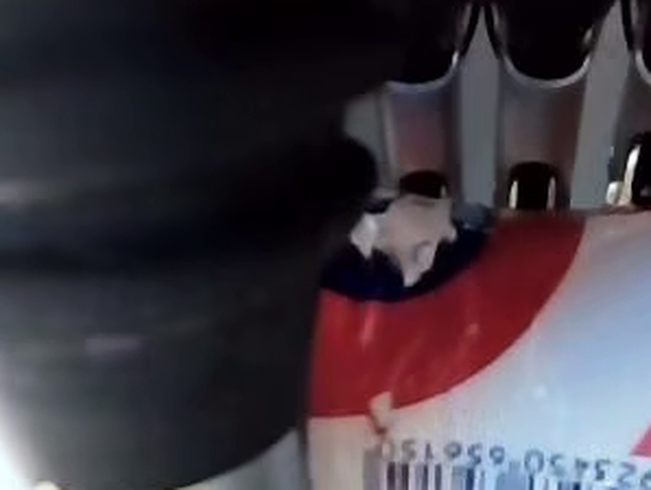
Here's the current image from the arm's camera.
What's the depth to the spot at [370, 370]? Reply in plain English. Answer: The spot at [370, 370] appears at a camera distance of 3.7 inches.
depth of the spot at [212, 436]
Reply in plain English. Answer: The spot at [212, 436] lies at roughly 2.5 inches from the camera.
What depth does the camera see the spot at [521, 252] at? Reply in plain English. Answer: The picture puts the spot at [521, 252] at a depth of 3.8 inches.
Is the spot at [300, 101] more in the foreground than the spot at [416, 239]? Return a boolean. Answer: true
